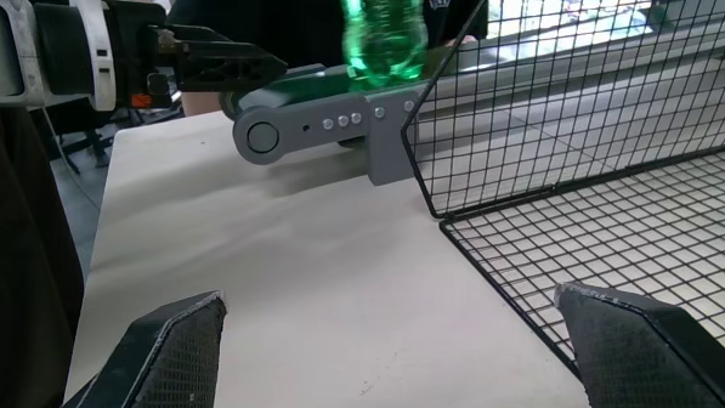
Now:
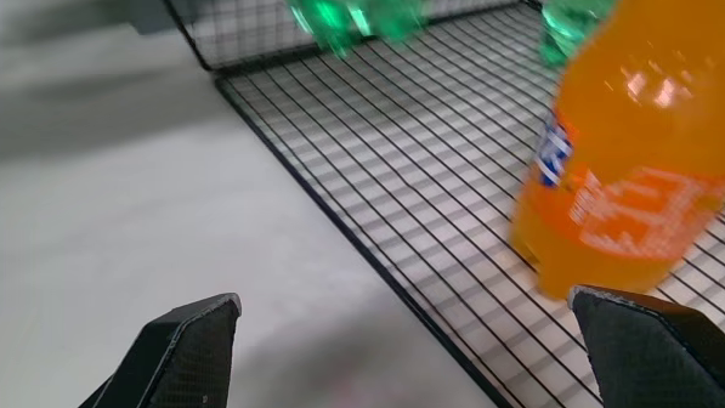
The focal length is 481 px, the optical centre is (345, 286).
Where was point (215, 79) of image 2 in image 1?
[440, 223]
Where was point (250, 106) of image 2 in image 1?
[472, 247]
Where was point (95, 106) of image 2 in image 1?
[344, 244]
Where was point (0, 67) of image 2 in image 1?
[273, 212]
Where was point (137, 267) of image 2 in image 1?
[388, 388]
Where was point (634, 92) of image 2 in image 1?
out of view
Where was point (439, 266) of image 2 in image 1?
out of view
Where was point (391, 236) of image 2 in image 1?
hidden
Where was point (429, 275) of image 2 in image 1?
out of view
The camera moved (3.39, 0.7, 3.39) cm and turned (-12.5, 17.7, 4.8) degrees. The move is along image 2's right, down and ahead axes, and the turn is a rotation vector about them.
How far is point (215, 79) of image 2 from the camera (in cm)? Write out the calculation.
Match in image 1: (440, 223)
Lens distortion: small
With the camera's turn undone = (440, 223) rotated by (12.5, -17.7, -4.8) degrees = (280, 110)
Disparity in x = 280 - 215 = 65 px
Pixels from centre = 280 - 345 = -65 px
Depth = (focal length * move right - pixels from centre * move ahead) / disparity = (481 * 3.39 - (-65) * 3.39) / 65 = (1630.59 - (-220.35)) / 65 = 1850.94 / 65 = 28.5 cm
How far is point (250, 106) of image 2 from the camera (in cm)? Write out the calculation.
Match in image 1: (472, 247)
Lens distortion: small
With the camera's turn undone = (472, 247) rotated by (12.5, -17.7, -4.8) degrees = (314, 135)
Disparity in x = 314 - 250 = 64 px
Pixels from centre = 314 - 345 = -31 px
Depth = (focal length * move right - pixels from centre * move ahead) / disparity = (481 * 3.39 - (-31) * 3.39) / 64 = (1630.59 - (-105.09)) / 64 = 1735.68 / 64 = 27.1 cm
